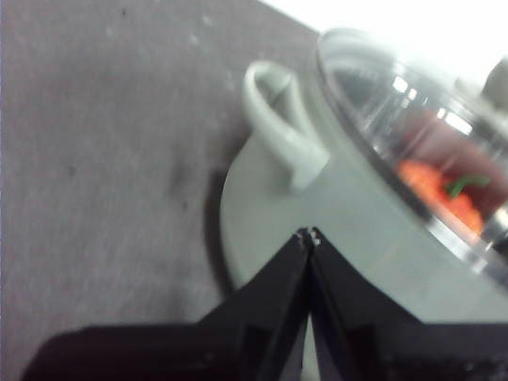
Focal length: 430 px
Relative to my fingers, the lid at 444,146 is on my right.
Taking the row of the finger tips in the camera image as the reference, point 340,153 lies above it.
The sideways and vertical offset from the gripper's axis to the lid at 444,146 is 4.2 inches to the right and 1.5 inches down.
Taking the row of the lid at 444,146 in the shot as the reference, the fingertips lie below it.
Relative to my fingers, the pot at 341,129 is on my right.
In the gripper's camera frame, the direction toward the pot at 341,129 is up.
